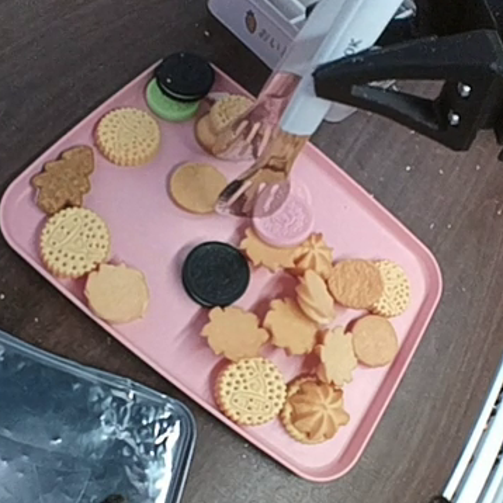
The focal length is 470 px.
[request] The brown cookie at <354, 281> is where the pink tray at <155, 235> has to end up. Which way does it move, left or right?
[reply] Right
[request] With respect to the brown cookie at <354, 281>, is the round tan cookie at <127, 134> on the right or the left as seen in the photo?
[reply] Left
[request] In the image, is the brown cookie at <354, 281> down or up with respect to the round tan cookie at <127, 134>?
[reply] Down
